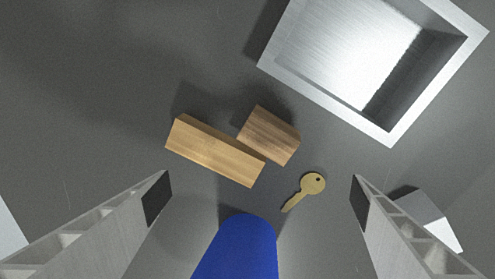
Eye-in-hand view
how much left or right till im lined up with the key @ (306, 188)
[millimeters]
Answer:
Just about 34 mm to the right.
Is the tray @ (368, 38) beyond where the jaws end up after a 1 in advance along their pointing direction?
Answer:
yep
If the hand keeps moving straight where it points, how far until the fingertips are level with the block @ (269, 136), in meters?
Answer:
Something like 0.056 m.
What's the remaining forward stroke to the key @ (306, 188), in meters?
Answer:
0.078 m forward.
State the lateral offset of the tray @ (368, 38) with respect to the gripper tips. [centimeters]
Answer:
For the tray @ (368, 38): 7.2 cm to the right.
